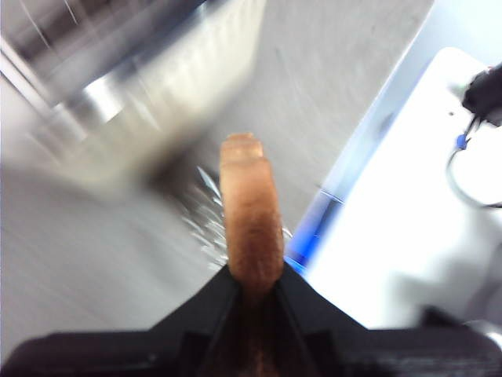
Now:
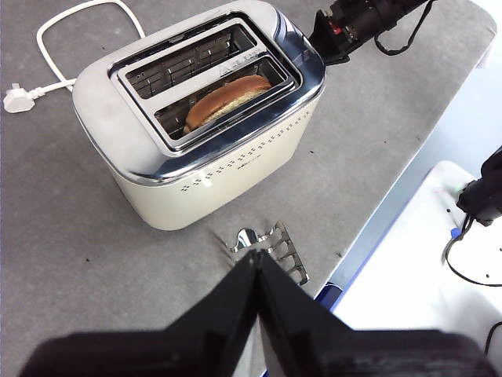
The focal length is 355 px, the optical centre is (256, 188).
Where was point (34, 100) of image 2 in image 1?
out of view
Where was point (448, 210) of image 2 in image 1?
[451, 114]
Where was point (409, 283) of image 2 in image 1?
[401, 208]
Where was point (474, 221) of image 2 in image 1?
[484, 122]
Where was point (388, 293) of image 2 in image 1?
[377, 223]
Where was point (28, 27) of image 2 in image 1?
out of view
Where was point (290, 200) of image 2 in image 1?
[253, 123]
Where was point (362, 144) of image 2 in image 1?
[343, 36]
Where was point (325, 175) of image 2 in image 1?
[296, 84]
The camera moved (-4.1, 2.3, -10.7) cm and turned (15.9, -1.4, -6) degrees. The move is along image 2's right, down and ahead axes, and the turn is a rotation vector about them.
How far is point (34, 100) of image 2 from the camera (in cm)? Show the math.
Same point in image 1: out of view, so can't triangulate
Estimated depth ≈ 52.0 cm
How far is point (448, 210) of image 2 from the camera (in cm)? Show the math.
Same point in image 1: (451, 114)
Lens distortion: small
Without the rotation = (451, 114) rotated by (-15.9, 1.4, 6) degrees = (462, 234)
Shift in y = 234 - 210 = 24 px
Pixels from centre = 234 - 188 = 46 px
Depth = (focal length * move down - pixels from centre * move ahead) / shift = (355 * 2.3 - 46 * (-10.7)) / 24 = (816.5 - (-492.2)) / 24 = 1308.7 / 24 = 54.5 cm
